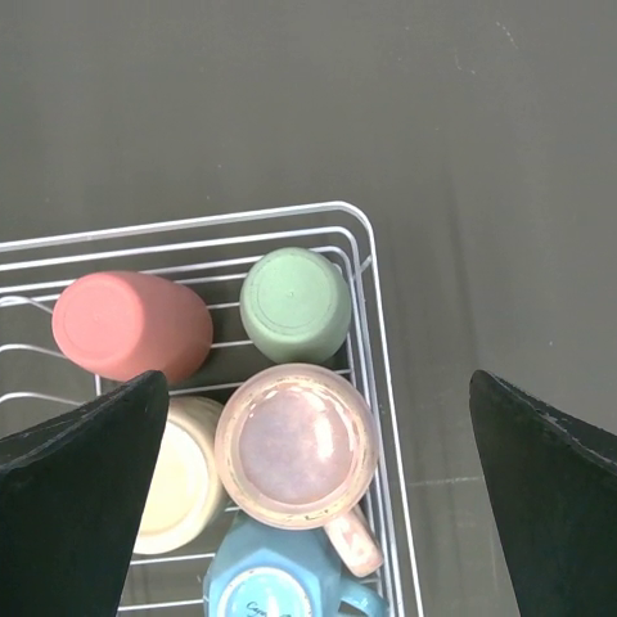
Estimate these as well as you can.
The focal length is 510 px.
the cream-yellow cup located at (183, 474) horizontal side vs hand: left
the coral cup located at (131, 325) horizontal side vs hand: left
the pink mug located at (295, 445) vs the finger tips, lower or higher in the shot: lower
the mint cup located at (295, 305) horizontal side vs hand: left
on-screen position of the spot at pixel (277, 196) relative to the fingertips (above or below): above
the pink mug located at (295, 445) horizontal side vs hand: left
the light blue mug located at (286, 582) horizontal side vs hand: left
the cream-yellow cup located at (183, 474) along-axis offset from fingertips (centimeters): 3.1
